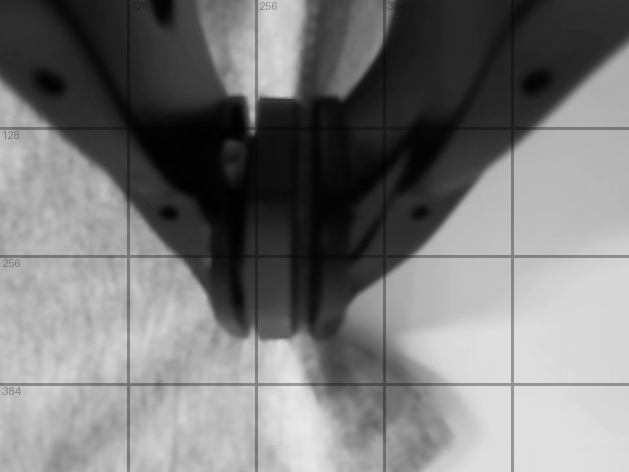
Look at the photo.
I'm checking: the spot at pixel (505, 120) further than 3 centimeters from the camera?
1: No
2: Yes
2: Yes
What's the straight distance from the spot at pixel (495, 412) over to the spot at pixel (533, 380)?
1.1 centimeters
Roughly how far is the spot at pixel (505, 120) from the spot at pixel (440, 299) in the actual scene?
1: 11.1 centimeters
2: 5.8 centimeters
2: 5.8 centimeters
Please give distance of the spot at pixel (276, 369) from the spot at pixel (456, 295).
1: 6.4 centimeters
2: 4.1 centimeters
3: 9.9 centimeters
2: 4.1 centimeters
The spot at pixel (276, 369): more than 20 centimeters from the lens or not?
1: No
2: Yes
1: No
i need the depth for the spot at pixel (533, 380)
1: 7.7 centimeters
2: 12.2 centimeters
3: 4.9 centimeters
2: 12.2 centimeters
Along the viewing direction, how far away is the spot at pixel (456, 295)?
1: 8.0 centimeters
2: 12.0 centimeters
2: 12.0 centimeters
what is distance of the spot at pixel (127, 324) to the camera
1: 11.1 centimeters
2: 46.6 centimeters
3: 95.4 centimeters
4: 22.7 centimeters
1: 11.1 centimeters
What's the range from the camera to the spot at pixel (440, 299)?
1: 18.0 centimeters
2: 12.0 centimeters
2: 12.0 centimeters
